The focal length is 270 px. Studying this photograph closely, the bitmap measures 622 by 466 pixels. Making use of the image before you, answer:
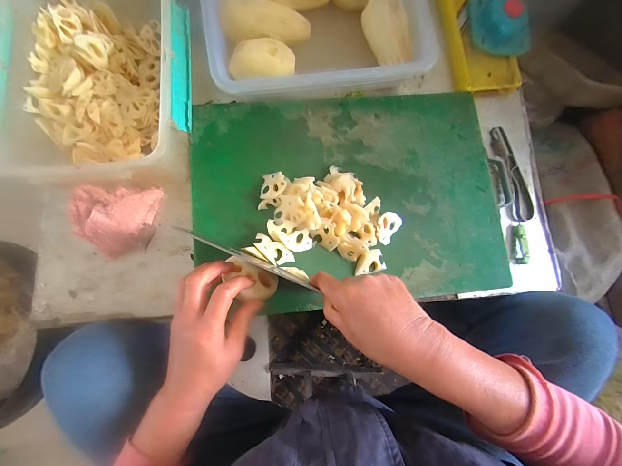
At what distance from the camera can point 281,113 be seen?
16.50 inches

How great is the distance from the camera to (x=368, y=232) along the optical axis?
15.28 inches

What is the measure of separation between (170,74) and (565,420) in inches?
21.15

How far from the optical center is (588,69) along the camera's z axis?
2.206 feet

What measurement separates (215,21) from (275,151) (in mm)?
199

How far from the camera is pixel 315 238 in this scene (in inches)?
15.38

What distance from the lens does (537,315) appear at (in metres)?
0.370

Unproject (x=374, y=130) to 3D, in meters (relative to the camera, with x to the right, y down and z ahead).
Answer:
(0.100, -0.161, 0.423)

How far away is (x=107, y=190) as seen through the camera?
0.373 m

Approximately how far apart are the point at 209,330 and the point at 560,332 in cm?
43.1

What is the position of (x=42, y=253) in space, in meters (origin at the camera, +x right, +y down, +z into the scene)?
(-0.383, 0.029, 0.384)

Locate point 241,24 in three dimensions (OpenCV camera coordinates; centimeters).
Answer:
(-10.2, -30.6, 39.5)

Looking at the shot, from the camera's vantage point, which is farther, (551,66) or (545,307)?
(551,66)

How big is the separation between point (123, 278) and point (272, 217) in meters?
0.230

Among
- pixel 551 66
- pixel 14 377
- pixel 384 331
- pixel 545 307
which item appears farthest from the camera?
pixel 551 66

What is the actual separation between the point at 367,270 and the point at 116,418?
0.342 m

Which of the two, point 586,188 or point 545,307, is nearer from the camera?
point 545,307

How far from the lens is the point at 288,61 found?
1.294 feet

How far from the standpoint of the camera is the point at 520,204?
0.434 meters

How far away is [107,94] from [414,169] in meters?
0.453

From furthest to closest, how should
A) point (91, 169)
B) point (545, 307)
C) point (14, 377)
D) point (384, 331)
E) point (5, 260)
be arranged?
point (5, 260) → point (14, 377) → point (545, 307) → point (91, 169) → point (384, 331)

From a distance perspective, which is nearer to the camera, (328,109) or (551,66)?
(328,109)

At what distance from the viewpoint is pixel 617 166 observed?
25.27 inches
